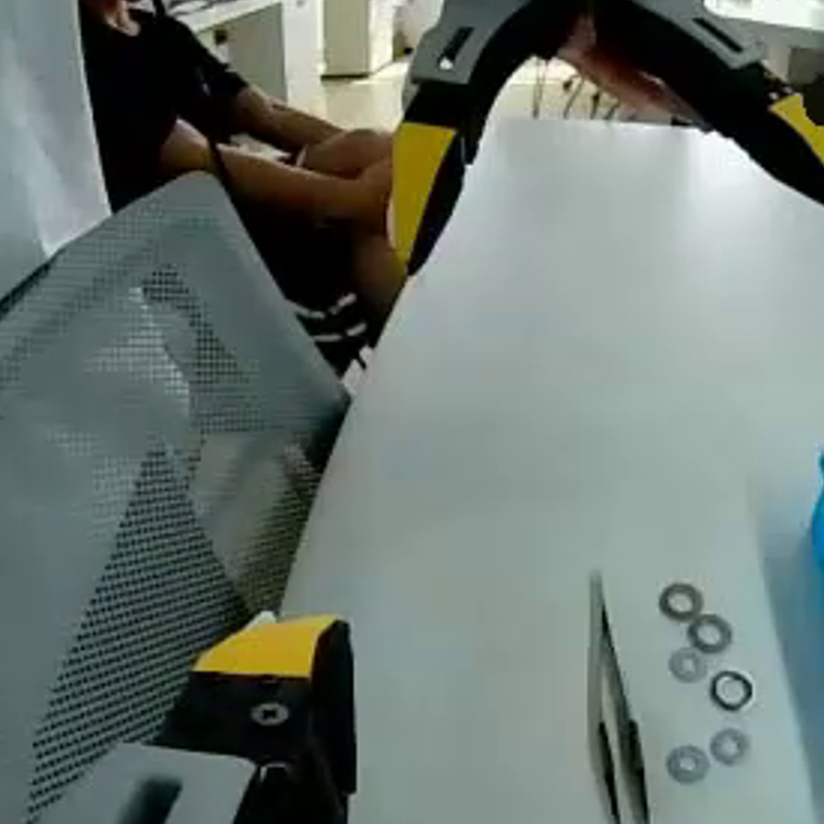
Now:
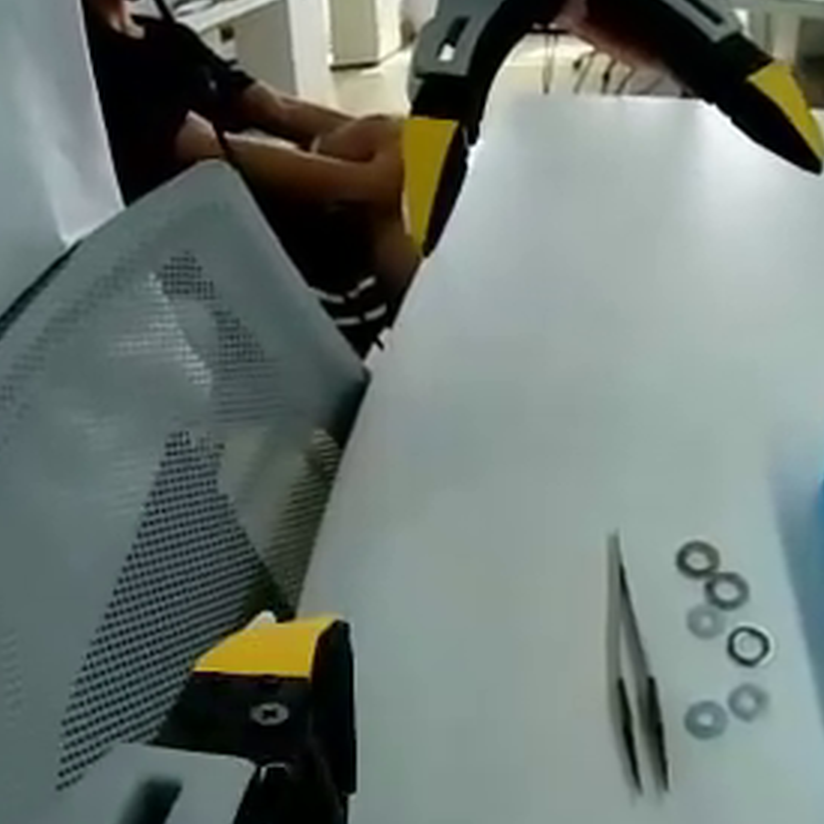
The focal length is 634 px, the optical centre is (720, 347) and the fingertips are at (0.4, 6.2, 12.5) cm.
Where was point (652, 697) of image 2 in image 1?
[634, 741]
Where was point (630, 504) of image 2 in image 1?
[614, 543]
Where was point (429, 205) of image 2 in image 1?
[418, 220]
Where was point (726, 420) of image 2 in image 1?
[712, 459]
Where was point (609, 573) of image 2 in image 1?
[591, 614]
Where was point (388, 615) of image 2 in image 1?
[364, 647]
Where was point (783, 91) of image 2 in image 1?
[805, 124]
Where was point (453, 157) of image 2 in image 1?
[448, 169]
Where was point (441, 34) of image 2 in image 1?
[443, 43]
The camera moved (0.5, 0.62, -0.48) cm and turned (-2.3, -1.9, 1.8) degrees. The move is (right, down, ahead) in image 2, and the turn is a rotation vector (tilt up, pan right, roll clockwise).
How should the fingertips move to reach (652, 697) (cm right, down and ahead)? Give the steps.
In image 1: (634, 741)
Lens distortion: too large to triangulate
Depth ~ 21.8 cm
Right of the camera ~ -2.6 cm
Down from the camera ~ 13.6 cm
From the fingertips = (right, down, depth) - fingertips = (-2.6, 13.6, 21.8) - (0.4, 6.2, 12.5) = (-3.0, 7.4, 9.3) cm
Would closing now pinch that exact spot? no
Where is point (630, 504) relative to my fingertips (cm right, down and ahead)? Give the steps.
In image 1: (614, 543)
Lens distortion: too large to triangulate
Depth ~ 29.4 cm
Right of the camera ~ -4.3 cm
Down from the camera ~ 7.5 cm
From the fingertips = (right, down, depth) - fingertips = (-4.3, 7.5, 29.4) - (0.4, 6.2, 12.5) = (-4.7, 1.3, 16.9) cm
Would closing now pinch that exact spot? no
